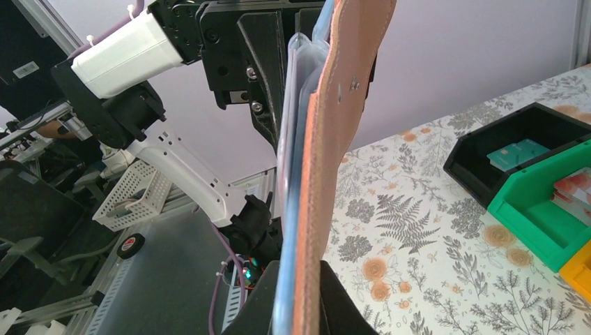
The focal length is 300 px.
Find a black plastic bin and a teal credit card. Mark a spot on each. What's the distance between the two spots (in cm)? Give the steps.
Black plastic bin: pixel (536, 123), depth ≈ 51.1 cm
Teal credit card: pixel (522, 151), depth ≈ 52.0 cm
Gap across the image ≈ 5.1 cm
Depth gap = 52.0 - 51.1 = 0.9 cm
Total distance = sqrt(gap across the image^2 + depth gap^2) = sqrt(5.1^2 + 0.9^2) = 5.2 cm
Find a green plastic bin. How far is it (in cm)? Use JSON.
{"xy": [530, 188], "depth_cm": 43.5}
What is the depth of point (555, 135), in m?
0.484
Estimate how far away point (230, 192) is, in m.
0.496
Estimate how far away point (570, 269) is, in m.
0.345
